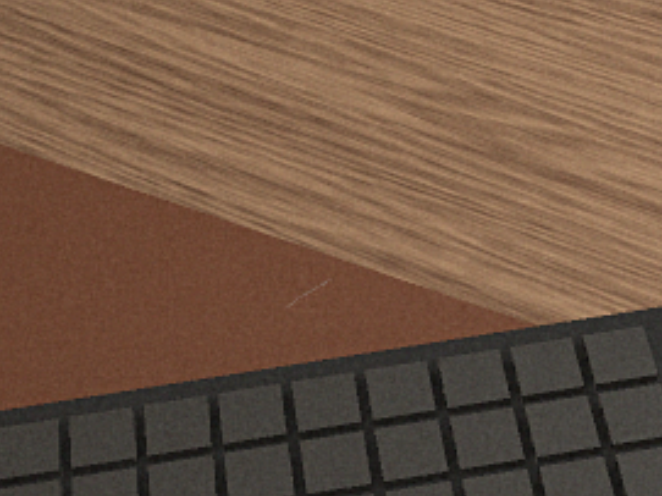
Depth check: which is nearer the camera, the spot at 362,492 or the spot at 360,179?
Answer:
The spot at 362,492.
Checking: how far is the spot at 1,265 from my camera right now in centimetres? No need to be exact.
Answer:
48 centimetres.
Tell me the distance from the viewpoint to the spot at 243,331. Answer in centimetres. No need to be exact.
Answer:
46 centimetres.
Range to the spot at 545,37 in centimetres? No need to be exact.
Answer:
53 centimetres.
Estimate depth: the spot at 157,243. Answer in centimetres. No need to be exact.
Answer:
48 centimetres.
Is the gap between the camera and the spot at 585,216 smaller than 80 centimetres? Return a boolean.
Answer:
True
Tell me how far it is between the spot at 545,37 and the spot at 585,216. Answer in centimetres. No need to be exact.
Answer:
8 centimetres.
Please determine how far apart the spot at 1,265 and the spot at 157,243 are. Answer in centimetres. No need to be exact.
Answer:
5 centimetres.
